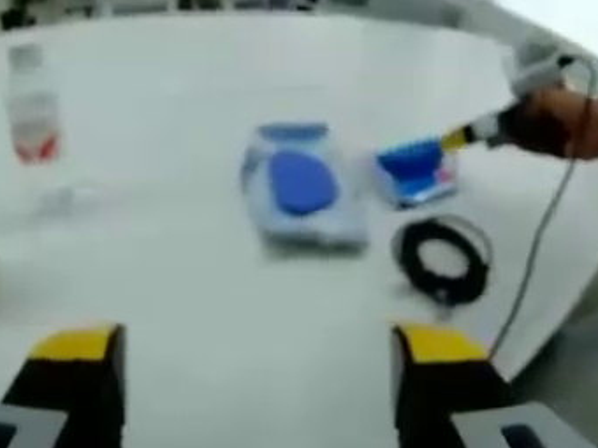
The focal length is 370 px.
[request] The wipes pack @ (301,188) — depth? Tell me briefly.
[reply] Approximately 412 mm.
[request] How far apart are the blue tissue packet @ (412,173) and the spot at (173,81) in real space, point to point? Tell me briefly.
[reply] It's about 423 mm.
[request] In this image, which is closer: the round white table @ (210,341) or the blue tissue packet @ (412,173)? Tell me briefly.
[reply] The round white table.
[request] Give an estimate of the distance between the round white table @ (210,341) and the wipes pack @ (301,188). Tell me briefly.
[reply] 204 mm or so.
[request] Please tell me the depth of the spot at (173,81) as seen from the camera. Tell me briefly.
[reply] Approximately 586 mm.
